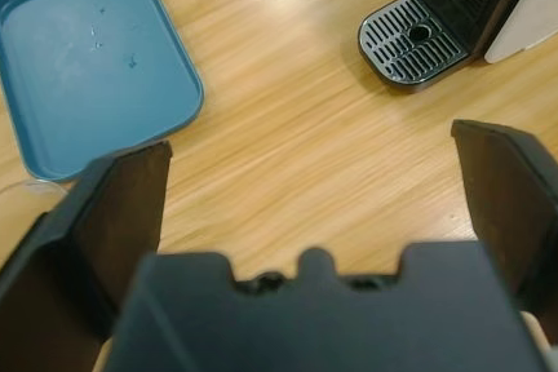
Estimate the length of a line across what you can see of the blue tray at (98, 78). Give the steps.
Real size ~ 17.0 cm
Opposite edges: (5, 98), (171, 23)
Apparent size = sqrt((171 - 5)**2 + (98 - 23)**2) = 182 px
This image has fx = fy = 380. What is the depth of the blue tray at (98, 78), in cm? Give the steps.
Depth = focal length * real size / apparent size = 380 * 17.0 / 182 = 35.5 cm
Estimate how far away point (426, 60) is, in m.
0.333
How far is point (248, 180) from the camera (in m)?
0.331
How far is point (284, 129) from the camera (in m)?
0.344
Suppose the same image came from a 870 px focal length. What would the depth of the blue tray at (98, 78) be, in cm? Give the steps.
Depth = focal length * real size / apparent size = 870 * 17.0 / 182 = 81.3 cm
